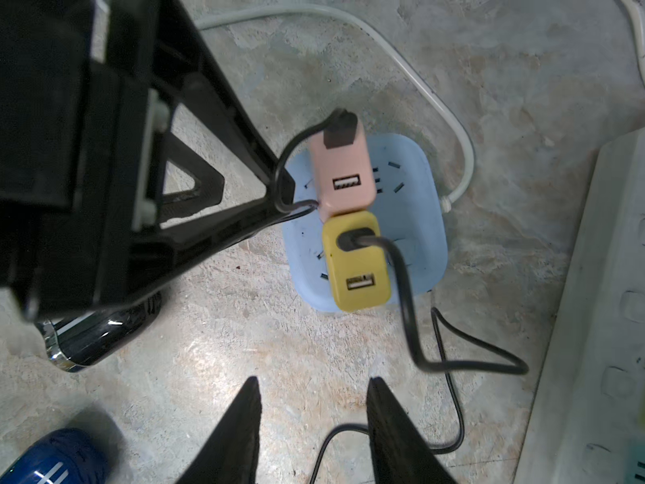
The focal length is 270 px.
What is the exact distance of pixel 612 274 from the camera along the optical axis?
16.9 cm

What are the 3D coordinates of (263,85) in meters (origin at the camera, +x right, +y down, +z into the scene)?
(-0.045, -0.110, 0.201)

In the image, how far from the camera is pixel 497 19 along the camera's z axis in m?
0.211

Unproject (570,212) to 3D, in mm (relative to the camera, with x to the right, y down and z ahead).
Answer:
(173, -19, 200)

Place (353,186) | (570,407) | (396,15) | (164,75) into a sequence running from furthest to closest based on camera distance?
(396,15)
(570,407)
(353,186)
(164,75)

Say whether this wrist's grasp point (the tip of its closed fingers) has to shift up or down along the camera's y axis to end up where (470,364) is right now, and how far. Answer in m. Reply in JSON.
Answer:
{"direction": "down", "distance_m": 0.027}

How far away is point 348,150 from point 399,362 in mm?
139

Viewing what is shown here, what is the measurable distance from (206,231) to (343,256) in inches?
2.40

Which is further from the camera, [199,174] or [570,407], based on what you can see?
[570,407]

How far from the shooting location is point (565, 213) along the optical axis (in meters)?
0.200

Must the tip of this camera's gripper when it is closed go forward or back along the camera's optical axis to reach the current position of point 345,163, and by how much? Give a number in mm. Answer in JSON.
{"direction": "forward", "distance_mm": 25}

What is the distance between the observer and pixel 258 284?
19.1 centimetres

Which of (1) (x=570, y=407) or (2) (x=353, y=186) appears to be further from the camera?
(1) (x=570, y=407)

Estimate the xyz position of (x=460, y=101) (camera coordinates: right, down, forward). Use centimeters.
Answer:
(10.0, -9.6, 20.4)

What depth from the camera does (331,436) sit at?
0.602 ft

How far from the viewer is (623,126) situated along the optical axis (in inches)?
8.08

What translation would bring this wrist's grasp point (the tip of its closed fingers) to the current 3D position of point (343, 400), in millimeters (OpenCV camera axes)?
(18, 50, 91)

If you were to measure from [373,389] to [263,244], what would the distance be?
12.6 cm

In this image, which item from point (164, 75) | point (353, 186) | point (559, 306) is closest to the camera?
point (164, 75)

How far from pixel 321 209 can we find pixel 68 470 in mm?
221

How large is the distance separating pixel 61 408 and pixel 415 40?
366 millimetres

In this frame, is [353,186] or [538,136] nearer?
[353,186]

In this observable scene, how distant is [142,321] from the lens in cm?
17.4

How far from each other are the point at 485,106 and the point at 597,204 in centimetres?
9.3

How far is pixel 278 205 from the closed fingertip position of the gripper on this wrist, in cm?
6.5

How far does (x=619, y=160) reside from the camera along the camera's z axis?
7.13 inches

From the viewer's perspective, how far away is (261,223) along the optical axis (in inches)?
3.94
